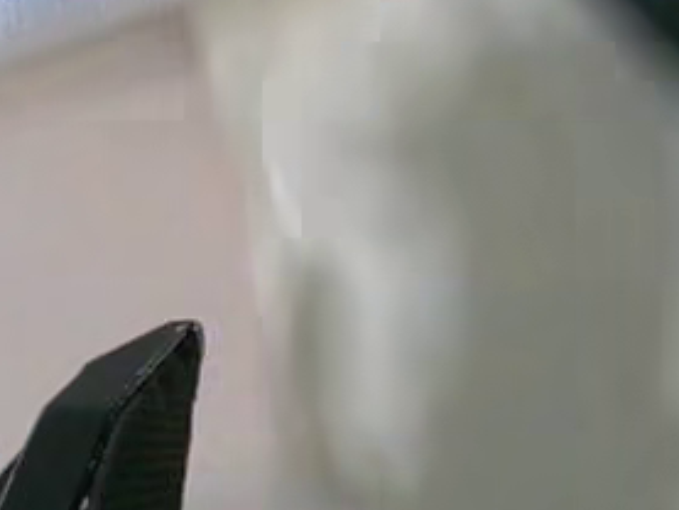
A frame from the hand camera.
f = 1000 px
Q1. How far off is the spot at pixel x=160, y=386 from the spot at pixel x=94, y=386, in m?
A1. It's about 0.007m.

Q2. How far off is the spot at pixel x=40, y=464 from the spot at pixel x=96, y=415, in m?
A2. It's about 0.006m.

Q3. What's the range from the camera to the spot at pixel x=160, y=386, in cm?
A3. I'd estimate 9.6cm.

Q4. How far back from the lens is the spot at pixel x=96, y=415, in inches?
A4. The depth is 3.4in.

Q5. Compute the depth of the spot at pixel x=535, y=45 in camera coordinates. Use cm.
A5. About 16.1cm from the camera.

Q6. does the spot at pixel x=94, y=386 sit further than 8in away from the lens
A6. Nope

